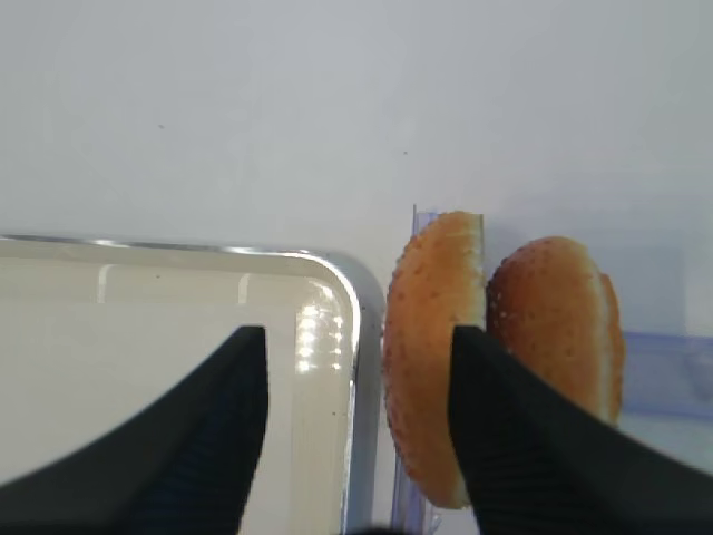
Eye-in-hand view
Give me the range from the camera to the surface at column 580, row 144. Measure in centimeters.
The surface at column 580, row 144 sits about 24.4 cm away.
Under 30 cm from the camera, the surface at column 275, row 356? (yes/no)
Yes.
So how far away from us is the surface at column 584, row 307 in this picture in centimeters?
15.1 cm.
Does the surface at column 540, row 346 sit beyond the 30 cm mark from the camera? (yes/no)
No.
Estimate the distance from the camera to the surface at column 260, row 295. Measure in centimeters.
Estimated at 26.1 cm.
